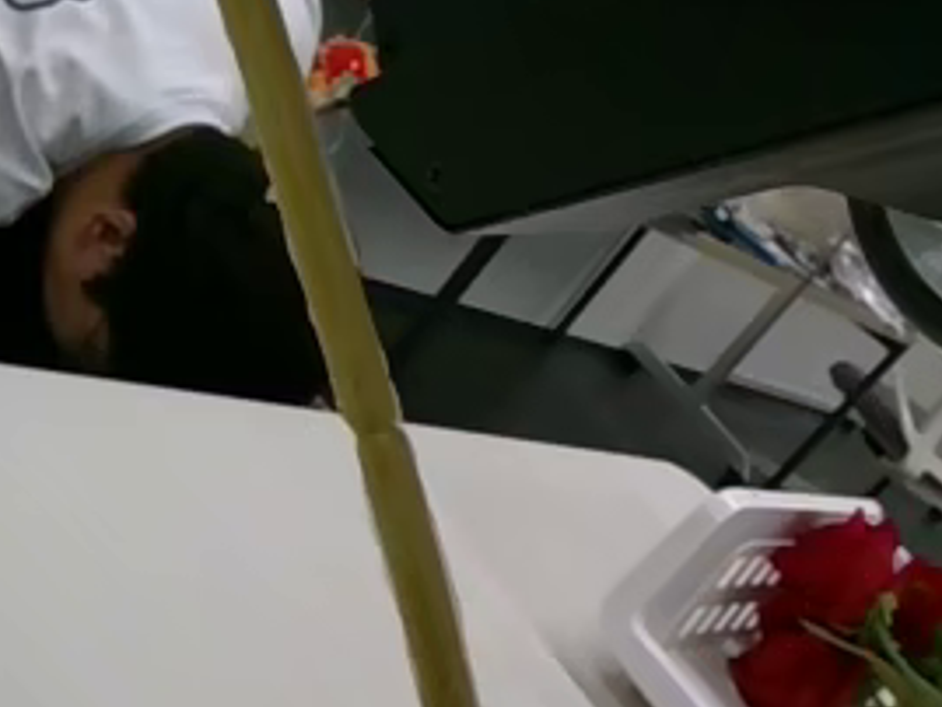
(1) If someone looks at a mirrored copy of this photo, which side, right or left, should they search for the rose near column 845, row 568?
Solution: left
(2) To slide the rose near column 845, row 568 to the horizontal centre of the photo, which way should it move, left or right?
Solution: left
